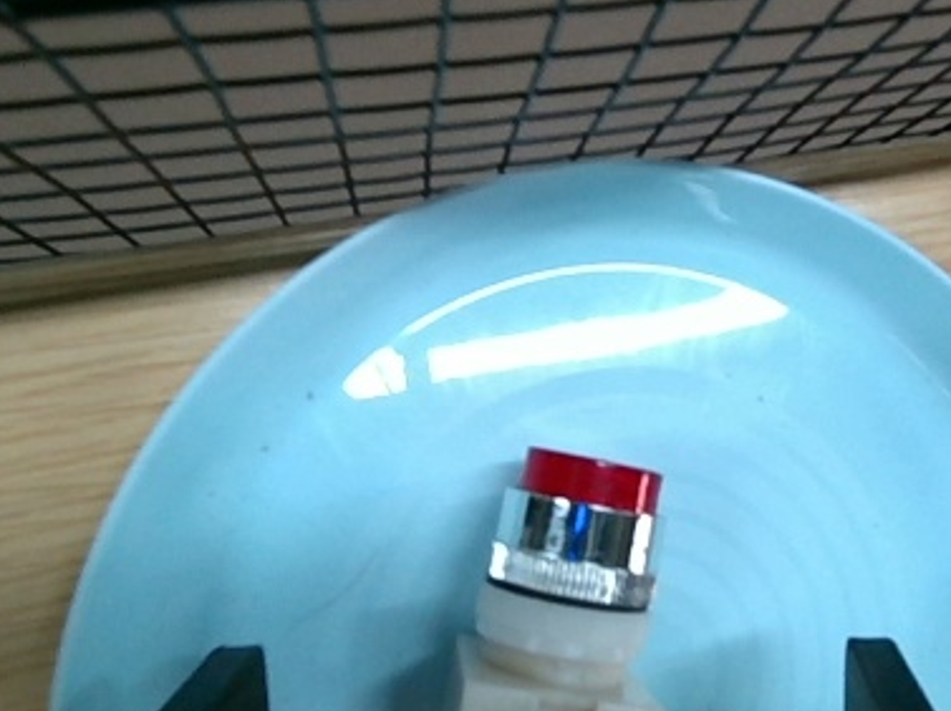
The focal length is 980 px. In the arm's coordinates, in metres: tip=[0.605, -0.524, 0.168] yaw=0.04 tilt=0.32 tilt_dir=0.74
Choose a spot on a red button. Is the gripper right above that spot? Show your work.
Red button: pixel (591, 480)
Where the gripper would land: (562, 665)
Offset right in the picture ≈ 0.002 m
Offset up in the picture ≈ 0.032 m
Picture right, in the arm's axes = (cos(yaw), sin(yaw)) = (cos(0.04), sin(0.04)) = (0.999, 0.040)
Picture up, in the arm's axes = (-sin(yaw), cos(yaw)) = (-0.040, 0.999)
Move = offset right × picture right + offset up × picture up = 0.002 × (0.999, 0.040) + 0.032 × (-0.040, 0.999) = (0.001, 0.032) m
Goal = tip + move = (0.605, -0.524) + (0.001, 0.032) = (0.606, -0.492) m
Length of the move = √(0.001² + 0.032²) = 0.032 m
Lined up (within 0.02 m)? 0.032 ≥ 0.02, so no
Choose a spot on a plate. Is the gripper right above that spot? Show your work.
Plate: pixel (876, 472)
Where the gripper would land: (562, 665)
Offset right in the picture ≈ 0.066 m
Offset up in the picture ≈ 0.028 m
Picture right, in the arm's axes = (cos(yaw), sin(yaw)) = (cos(0.04), sin(0.04)) = (0.999, 0.040)
Picture up, in the arm's axes = (-sin(yaw), cos(yaw)) = (-0.040, 0.999)
Move = offset right × picture right + offset up × picture up = 0.066 × (0.999, 0.040) + 0.028 × (-0.040, 0.999) = (0.065, 0.031) m
Goal = tip + move = (0.605, -0.524) + (0.065, 0.031) = (0.670, -0.493) m
Length of the move = √(0.065² + 0.031²) = 0.072 m
Lined up (within 0.02 m)? 0.072 ≥ 0.02, so no
